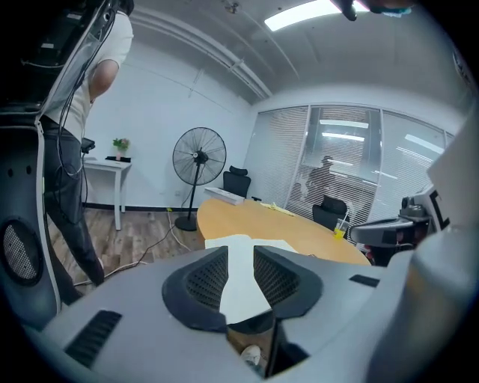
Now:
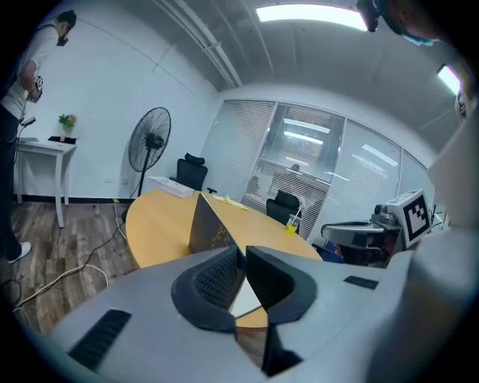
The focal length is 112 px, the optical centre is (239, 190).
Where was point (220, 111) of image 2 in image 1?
[256, 123]
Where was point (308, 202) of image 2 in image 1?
[356, 206]
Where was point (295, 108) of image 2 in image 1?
[328, 108]
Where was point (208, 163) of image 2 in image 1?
[251, 173]
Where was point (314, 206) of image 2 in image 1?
[363, 210]
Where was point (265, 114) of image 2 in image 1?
[300, 119]
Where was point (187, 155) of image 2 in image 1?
[231, 167]
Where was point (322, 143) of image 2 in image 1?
[363, 139]
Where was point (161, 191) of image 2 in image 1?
[217, 199]
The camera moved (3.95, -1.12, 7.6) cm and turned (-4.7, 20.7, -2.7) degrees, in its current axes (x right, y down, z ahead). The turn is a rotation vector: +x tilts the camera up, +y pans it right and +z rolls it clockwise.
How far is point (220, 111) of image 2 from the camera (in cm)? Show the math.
Match in image 1: (256, 123)
Lens distortion: too large to triangulate
Estimated depth ≈ 196.5 cm
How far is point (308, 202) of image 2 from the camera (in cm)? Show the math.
Match in image 1: (356, 206)
Lens distortion: too large to triangulate
Estimated depth ≈ 133.6 cm
